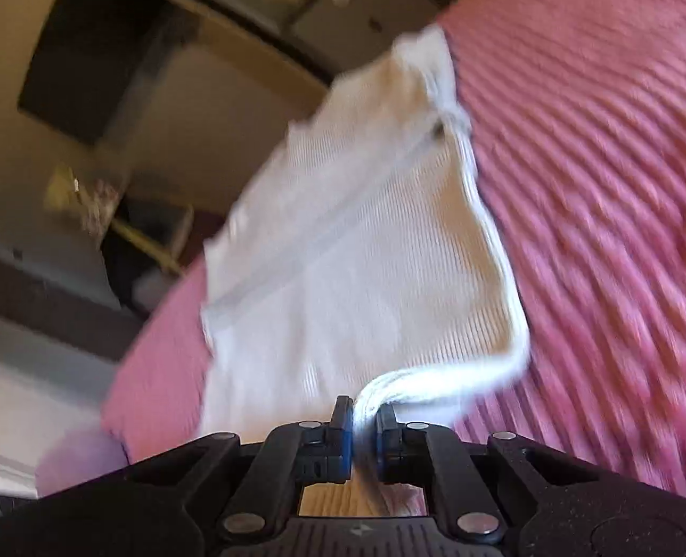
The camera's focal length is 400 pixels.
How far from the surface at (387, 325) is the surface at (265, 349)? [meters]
It comes to 0.167 m.
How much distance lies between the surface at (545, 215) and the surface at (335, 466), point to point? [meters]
Looks like 0.194 m.
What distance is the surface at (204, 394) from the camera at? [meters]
Around 0.458 m.
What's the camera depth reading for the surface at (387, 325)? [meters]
That's 0.278 m.
